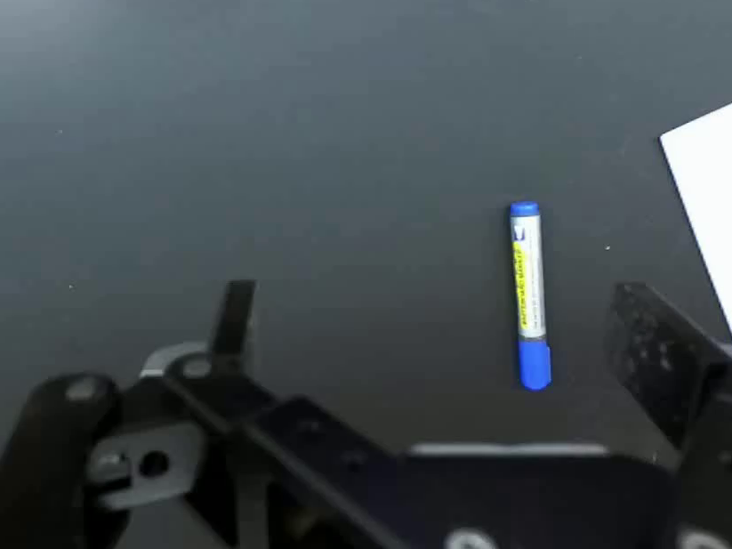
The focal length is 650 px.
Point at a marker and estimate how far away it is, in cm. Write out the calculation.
Position in the image: (522, 210)
Endpoints: (523, 201), (536, 390)
Apparent size = sqrt((536 - 523)^2 + (390 - 201)^2) = 189 px
Physical size ≈ 13.5 cm
Distance from the camera = focal length * physical size / apparent size = 650 * 13.5 / 189 = 46.4 cm
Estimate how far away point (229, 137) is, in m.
0.444
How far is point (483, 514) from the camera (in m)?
0.075
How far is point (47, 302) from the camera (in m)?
0.483
